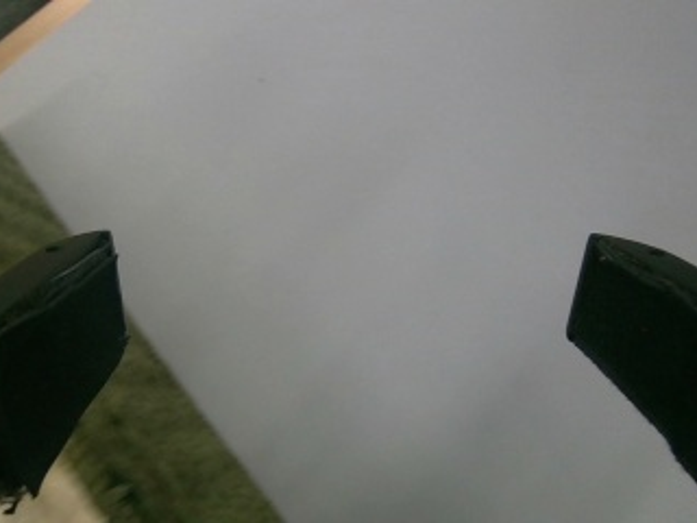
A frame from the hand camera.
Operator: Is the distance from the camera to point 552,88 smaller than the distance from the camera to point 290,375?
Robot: No.
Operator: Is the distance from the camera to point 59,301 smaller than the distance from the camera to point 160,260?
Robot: Yes.
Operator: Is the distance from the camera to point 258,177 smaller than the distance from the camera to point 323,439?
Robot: No.
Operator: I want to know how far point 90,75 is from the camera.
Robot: 283 millimeters.
